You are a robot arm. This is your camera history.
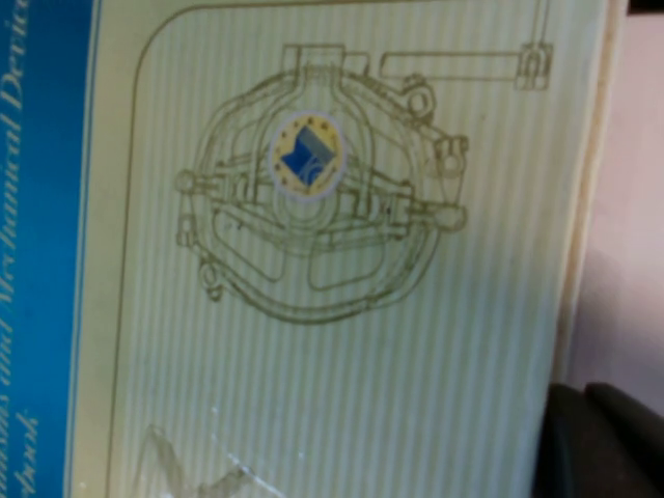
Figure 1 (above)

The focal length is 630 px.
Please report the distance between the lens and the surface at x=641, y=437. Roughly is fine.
Roughly 94 millimetres.
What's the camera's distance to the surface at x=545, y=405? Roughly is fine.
It's 110 millimetres away.
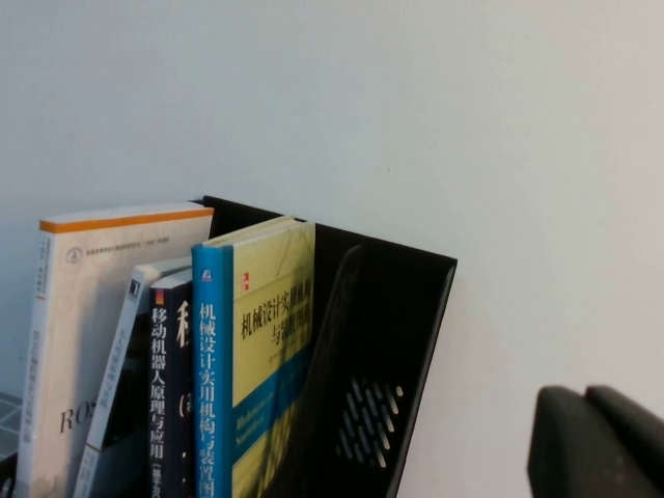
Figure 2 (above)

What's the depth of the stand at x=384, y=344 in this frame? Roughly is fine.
Roughly 597 millimetres.
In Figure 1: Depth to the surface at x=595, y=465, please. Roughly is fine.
Roughly 86 millimetres.
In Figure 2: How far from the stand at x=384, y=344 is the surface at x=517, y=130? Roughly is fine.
The distance is about 228 millimetres.
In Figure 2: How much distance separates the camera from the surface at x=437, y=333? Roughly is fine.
About 558 millimetres.
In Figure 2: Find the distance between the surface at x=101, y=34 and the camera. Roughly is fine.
Maybe 636 millimetres.
